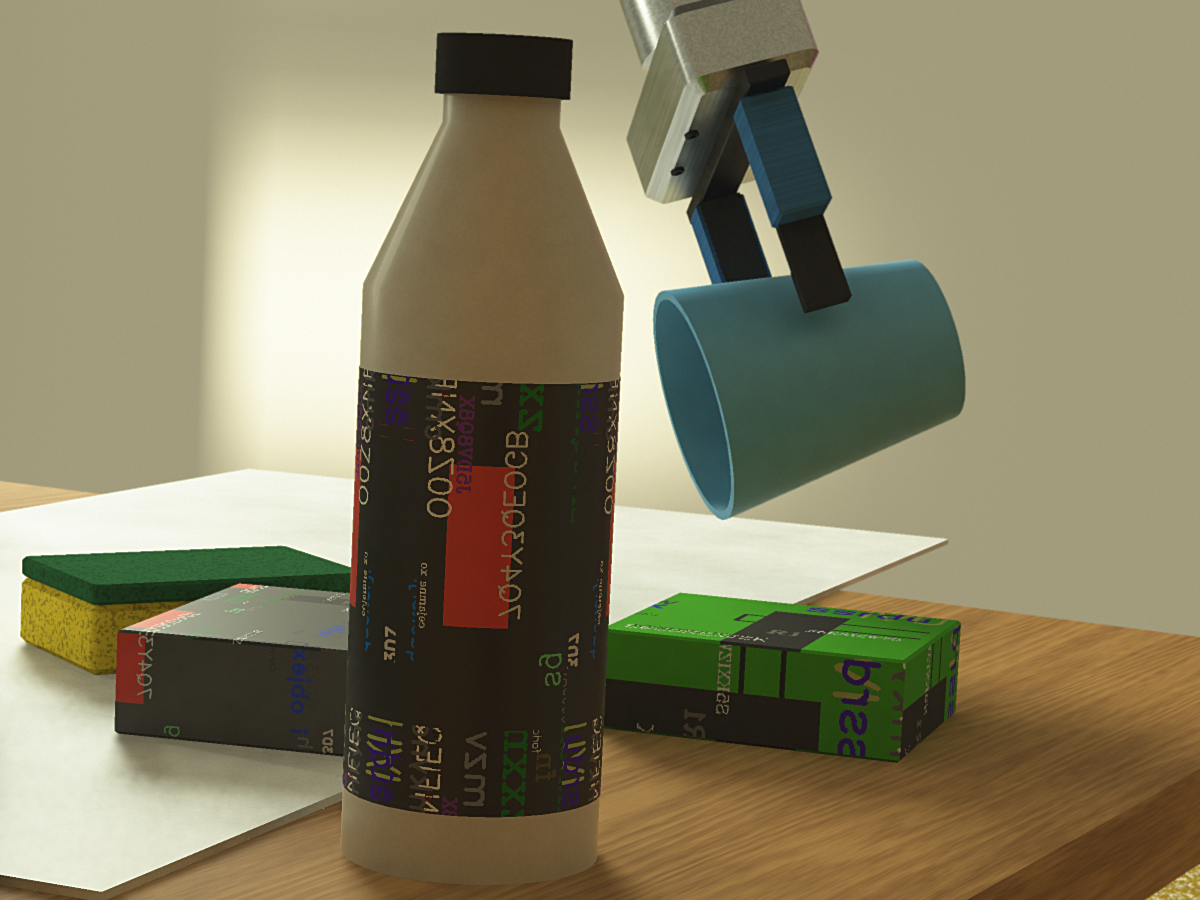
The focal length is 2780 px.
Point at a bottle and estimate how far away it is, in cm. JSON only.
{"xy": [484, 494], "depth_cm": 59.3}
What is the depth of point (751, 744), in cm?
75.8
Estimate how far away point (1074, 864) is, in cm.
66.5
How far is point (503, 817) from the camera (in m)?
0.602
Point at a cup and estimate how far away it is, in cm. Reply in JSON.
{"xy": [802, 377], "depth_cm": 90.6}
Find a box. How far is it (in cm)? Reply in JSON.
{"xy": [782, 675], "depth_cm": 75.3}
